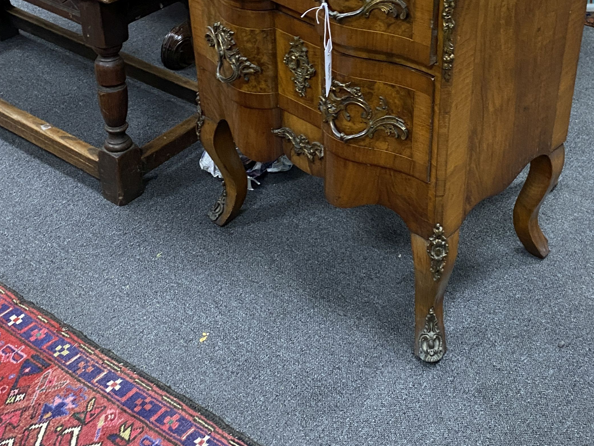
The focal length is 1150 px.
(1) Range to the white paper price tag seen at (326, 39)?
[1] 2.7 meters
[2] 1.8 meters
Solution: 2
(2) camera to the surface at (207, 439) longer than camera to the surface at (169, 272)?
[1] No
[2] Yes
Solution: 1
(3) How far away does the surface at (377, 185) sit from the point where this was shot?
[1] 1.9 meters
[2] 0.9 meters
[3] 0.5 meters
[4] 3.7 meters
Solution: 1
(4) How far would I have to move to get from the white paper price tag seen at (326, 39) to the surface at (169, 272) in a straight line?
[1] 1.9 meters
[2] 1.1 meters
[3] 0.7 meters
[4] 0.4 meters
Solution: 3
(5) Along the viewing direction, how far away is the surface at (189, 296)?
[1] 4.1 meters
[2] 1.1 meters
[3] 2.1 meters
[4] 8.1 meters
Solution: 3
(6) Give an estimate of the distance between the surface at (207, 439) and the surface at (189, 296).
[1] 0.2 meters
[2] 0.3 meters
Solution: 2
